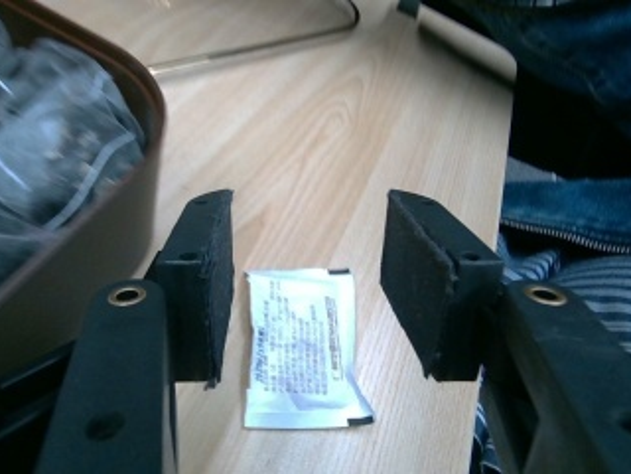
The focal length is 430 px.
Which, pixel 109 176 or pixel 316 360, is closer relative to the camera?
pixel 109 176

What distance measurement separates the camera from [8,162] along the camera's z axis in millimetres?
114

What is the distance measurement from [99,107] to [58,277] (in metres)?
0.062

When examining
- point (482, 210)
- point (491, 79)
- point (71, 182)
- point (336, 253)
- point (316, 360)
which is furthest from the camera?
point (491, 79)

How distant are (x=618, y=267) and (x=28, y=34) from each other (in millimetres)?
299

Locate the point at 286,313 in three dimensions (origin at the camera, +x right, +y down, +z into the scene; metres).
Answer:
(-0.012, 0.032, 0.177)

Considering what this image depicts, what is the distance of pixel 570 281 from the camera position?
25.3cm

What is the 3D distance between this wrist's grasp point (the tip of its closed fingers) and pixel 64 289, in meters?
0.071

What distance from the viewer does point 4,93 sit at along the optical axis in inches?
5.24

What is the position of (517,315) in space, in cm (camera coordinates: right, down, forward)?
(3.2, 1.3, 7.2)

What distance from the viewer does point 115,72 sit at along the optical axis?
0.144 metres

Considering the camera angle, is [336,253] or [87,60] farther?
[336,253]

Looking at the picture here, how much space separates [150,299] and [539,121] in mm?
409

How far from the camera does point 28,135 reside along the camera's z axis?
4.76 inches

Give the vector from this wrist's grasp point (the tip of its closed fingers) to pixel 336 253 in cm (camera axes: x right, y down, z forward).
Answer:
(0.9, 0.6, 9.6)

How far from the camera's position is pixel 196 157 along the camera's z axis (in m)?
0.214

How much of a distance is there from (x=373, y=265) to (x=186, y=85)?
148 millimetres

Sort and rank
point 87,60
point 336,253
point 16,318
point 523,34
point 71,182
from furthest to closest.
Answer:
point 523,34 → point 336,253 → point 87,60 → point 71,182 → point 16,318

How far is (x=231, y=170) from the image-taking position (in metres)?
0.216

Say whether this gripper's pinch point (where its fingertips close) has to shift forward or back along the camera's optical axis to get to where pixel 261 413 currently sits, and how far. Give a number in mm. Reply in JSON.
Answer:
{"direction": "forward", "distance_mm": 40}

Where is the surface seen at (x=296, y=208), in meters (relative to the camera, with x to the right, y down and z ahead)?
(-0.010, -0.014, 0.215)

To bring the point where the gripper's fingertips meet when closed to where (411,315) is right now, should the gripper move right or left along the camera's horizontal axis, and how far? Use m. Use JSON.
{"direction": "right", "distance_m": 0.021}

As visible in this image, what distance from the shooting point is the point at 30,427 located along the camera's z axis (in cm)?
5.9

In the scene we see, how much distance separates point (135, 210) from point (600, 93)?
335mm

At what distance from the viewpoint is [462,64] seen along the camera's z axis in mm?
373

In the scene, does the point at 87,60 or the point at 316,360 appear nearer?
the point at 87,60

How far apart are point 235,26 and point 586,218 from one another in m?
0.259
